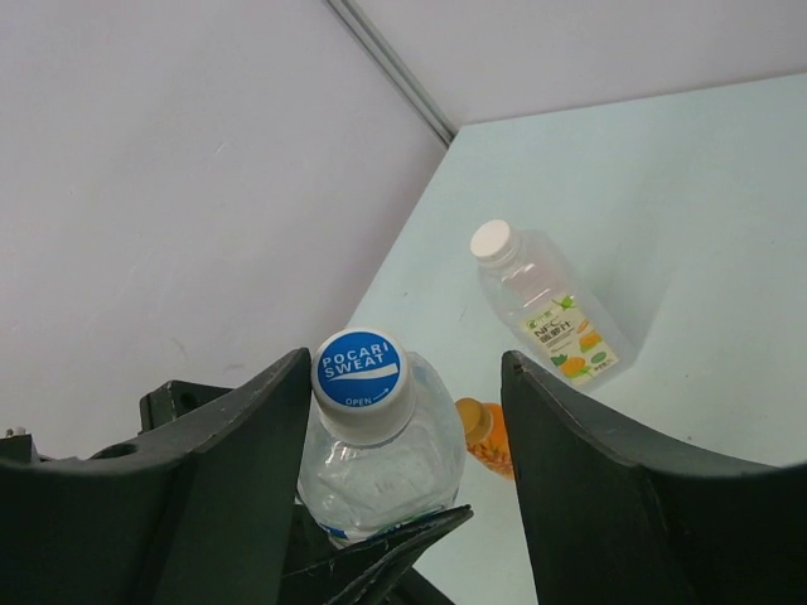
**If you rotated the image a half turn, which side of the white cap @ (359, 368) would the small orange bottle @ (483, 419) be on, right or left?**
left

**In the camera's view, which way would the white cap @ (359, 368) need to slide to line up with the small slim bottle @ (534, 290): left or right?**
right

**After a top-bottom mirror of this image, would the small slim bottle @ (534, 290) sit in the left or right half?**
right

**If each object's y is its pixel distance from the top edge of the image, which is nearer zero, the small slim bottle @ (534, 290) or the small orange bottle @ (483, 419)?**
the small slim bottle

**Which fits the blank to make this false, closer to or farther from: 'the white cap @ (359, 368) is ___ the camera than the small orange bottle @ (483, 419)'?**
farther from

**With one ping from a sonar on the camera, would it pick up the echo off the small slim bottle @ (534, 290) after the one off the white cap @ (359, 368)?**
yes

